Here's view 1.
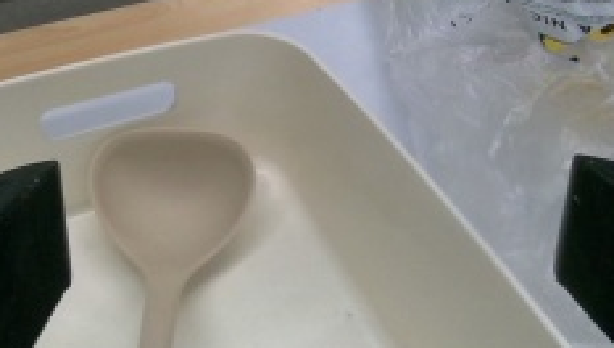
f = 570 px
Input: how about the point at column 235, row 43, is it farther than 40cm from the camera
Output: No.
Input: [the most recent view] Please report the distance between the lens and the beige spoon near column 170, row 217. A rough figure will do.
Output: 30cm.
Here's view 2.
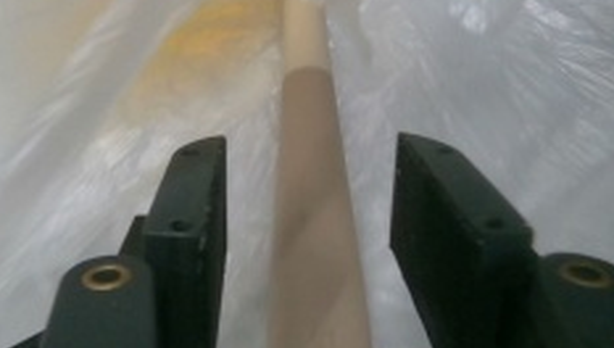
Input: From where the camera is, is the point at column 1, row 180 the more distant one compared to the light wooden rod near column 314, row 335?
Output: Yes.
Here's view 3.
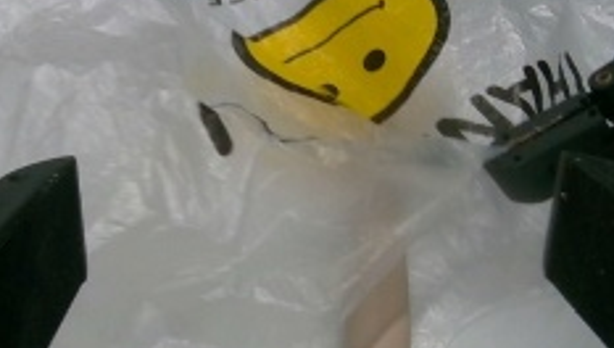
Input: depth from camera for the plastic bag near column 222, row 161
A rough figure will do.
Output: 26cm.
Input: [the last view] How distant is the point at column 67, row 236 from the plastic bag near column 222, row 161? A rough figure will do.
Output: 17cm.
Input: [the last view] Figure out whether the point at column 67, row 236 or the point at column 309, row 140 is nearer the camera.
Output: The point at column 67, row 236.
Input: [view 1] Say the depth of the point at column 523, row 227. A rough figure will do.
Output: 35cm.
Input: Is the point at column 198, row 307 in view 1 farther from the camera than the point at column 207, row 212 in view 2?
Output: Yes.
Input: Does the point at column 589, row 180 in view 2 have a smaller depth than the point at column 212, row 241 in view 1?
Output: Yes.
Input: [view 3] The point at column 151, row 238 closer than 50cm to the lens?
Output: Yes.
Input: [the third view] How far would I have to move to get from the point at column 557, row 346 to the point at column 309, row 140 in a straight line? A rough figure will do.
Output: 13cm.
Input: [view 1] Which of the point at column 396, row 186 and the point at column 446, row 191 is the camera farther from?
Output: The point at column 446, row 191.
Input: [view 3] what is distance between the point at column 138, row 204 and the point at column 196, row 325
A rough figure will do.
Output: 6cm.
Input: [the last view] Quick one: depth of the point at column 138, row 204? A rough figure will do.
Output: 24cm.
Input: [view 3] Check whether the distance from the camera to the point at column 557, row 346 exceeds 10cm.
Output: Yes.
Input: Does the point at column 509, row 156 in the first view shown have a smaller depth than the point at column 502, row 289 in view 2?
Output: No.
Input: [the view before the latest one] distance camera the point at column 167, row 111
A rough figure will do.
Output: 17cm.
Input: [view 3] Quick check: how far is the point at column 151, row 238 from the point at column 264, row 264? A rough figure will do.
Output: 5cm.
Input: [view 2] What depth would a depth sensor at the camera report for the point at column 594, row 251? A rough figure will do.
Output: 15cm.
